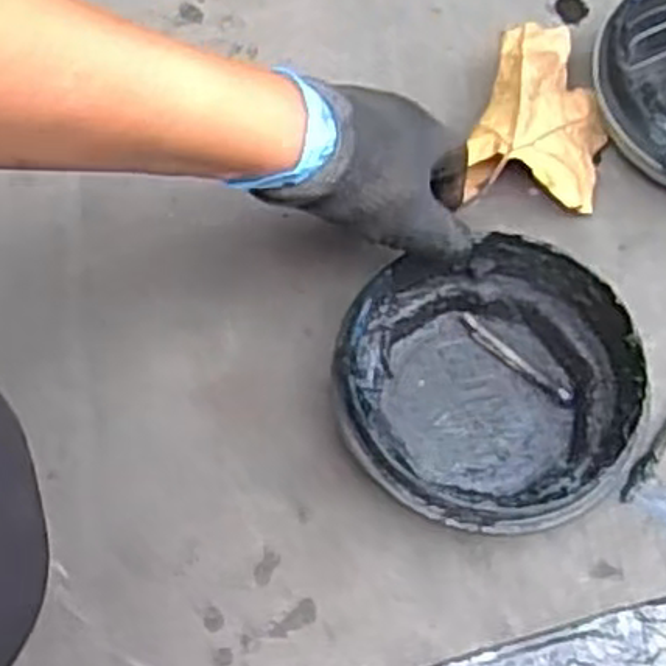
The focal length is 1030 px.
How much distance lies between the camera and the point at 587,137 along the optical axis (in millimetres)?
655

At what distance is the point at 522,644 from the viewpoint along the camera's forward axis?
551mm

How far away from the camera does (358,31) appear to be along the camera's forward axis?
0.71 m

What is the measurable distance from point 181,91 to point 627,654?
1.226ft

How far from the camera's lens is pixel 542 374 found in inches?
23.86

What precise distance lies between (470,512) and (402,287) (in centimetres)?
14.1

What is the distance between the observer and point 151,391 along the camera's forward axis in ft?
1.97

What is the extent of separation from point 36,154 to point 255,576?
10.48 inches

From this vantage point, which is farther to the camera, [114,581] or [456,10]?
[456,10]

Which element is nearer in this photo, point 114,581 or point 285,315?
point 114,581

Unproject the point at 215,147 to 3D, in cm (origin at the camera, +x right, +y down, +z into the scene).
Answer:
(-4.9, -7.7, 42.4)

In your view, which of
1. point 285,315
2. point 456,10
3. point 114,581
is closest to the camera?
point 114,581

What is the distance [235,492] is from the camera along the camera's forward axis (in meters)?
0.58

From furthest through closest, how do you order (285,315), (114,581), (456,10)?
(456,10) → (285,315) → (114,581)

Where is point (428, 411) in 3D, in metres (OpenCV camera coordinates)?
(0.055, 0.046, 0.603)

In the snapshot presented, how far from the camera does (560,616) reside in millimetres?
559

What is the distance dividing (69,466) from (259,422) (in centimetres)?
11.2

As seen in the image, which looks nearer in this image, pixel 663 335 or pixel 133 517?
pixel 133 517

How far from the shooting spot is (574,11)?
0.72 m

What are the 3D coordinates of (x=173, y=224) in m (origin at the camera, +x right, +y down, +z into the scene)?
(-0.100, -0.068, 0.639)

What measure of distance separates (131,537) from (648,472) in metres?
0.29

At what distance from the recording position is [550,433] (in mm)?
593

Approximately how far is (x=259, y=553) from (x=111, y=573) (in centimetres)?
8.1
